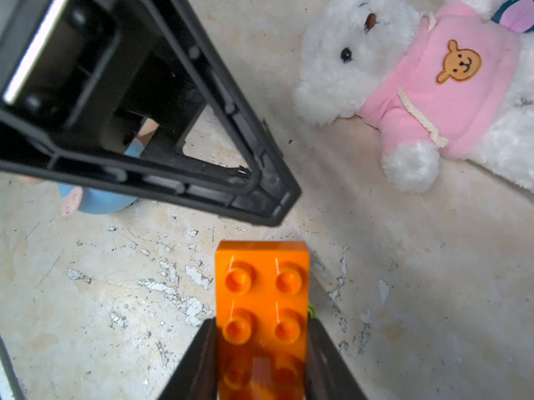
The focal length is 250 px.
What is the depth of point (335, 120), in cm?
30.7
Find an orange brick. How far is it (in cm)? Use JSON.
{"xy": [261, 271], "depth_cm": 7.9}
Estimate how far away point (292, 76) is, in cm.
33.6
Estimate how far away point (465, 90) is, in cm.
21.9
